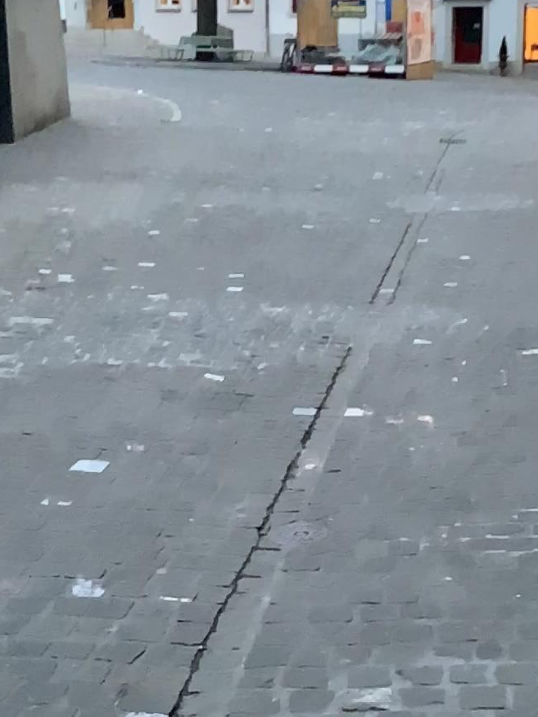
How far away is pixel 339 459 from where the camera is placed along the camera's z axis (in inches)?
163

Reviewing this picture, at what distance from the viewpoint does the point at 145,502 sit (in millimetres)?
3832

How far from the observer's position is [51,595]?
3251mm

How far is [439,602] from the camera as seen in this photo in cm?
313

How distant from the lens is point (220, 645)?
301 cm

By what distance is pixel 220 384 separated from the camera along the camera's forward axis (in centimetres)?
501

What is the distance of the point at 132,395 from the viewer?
4.86 m

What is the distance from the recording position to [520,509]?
12.0 ft
